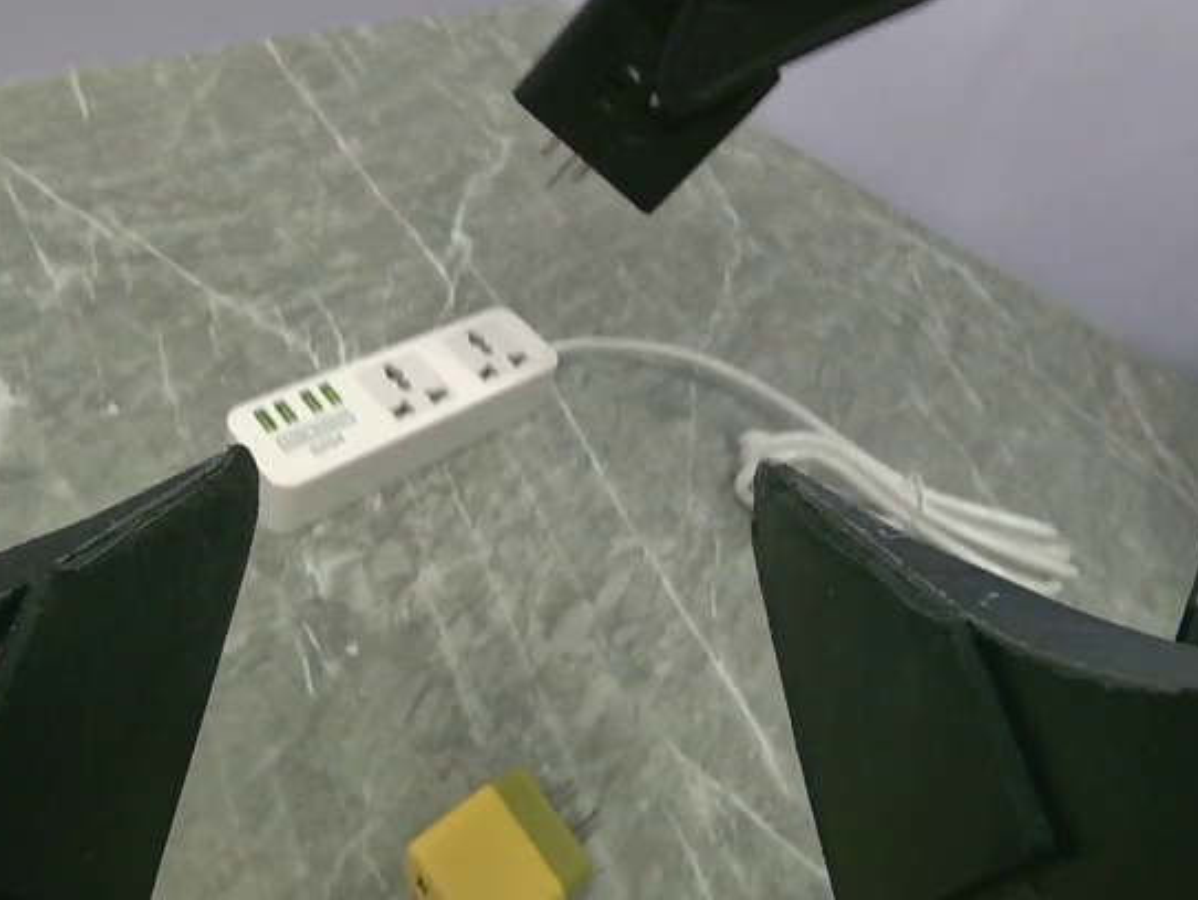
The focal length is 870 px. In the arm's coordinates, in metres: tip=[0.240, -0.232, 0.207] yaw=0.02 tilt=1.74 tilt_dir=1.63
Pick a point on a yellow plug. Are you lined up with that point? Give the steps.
Yellow plug: at (502, 845)
Where the gripper would land, going straight down: (380, 884)
Error right in the picture ≈ 0.034 m
Error up in the picture ≈ 0.004 m
Picture right, in the arm's axes = (cos(yaw), sin(yaw)) = (cos(0.02), sin(0.02)) = (1.000, 0.020)
Picture up, in the arm's axes = (-sin(yaw), cos(yaw)) = (-0.020, 1.000)
Move = error right × picture right + error up × picture up = 0.034 × (1.000, 0.020) + 0.004 × (-0.020, 1.000) = (0.034, 0.005) m
Target = tip + move = (0.240, -0.232) + (0.034, 0.005) = (0.274, -0.227) m
Distance to move = √(0.034² + 0.005²) = 0.034 m
Lined up (within 0.02 m)? 0.034 ≥ 0.02, so no
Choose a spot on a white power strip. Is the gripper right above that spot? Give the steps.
White power strip: at (350, 430)
Where the gripper would land, going straight down: (380, 884)
Error right in the picture ≈ -0.039 m
Error up in the picture ≈ 0.160 m
Picture right, in the arm's axes = (cos(yaw), sin(yaw)) = (cos(0.02), sin(0.02)) = (1.000, 0.020)
Picture up, in the arm's axes = (-sin(yaw), cos(yaw)) = (-0.020, 1.000)
Move = error right × picture right + error up × picture up = -0.039 × (1.000, 0.020) + 0.160 × (-0.020, 1.000) = (-0.042, 0.159) m
Target = tip + move = (0.240, -0.232) + (-0.042, 0.159) = (0.198, -0.073) m
Distance to move = √((-0.042)² + 0.159²) = 0.164 m
Lined up (within 0.02 m)? 0.164 ≥ 0.02, so no
